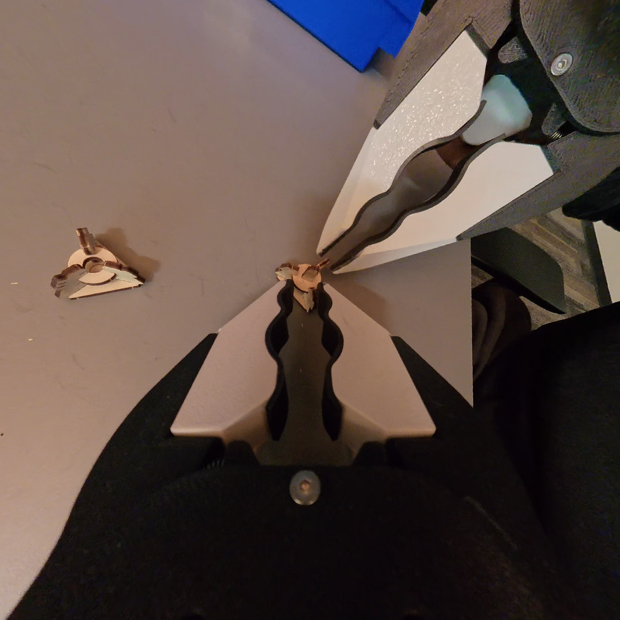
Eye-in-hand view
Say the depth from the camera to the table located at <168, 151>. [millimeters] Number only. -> 153
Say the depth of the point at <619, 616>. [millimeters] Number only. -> 151
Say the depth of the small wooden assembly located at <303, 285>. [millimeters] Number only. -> 150
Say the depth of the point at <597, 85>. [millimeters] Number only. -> 90
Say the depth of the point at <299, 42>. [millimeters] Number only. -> 230
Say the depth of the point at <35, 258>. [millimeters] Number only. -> 115
